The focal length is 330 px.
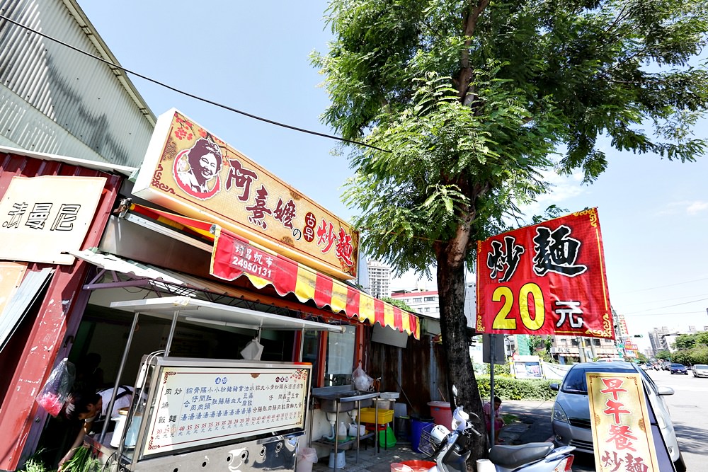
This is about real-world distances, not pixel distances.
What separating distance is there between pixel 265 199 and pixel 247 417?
3.68 metres

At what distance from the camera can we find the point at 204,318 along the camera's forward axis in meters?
4.16

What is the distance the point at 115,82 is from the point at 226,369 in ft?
31.4

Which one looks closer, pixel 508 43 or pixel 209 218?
pixel 209 218

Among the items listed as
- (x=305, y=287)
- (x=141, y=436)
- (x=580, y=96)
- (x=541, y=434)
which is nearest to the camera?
(x=141, y=436)

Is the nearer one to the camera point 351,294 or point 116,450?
point 116,450

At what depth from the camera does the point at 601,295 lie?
16.1 feet

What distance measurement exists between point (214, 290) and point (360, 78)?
567cm

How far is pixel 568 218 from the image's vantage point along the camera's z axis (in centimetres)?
552

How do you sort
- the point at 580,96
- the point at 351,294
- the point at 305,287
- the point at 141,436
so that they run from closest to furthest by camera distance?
the point at 141,436
the point at 305,287
the point at 351,294
the point at 580,96

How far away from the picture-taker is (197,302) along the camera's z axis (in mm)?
3354

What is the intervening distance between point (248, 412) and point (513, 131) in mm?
6001

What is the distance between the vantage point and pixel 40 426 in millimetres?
3709

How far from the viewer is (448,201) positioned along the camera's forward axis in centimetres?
565

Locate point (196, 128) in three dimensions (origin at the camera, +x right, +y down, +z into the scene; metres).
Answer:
(-2.49, -1.70, 5.14)

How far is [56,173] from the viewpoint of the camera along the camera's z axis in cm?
492

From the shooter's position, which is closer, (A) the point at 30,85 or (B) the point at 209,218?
(B) the point at 209,218

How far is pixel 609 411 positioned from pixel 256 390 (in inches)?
190

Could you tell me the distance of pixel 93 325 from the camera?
652cm

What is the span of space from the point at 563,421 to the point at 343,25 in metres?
10.1

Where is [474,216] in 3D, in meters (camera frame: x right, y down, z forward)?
(2.34, -0.38, 6.30)

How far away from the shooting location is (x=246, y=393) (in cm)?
403

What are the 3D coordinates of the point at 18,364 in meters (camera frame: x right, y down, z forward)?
(-3.93, 1.50, 3.81)
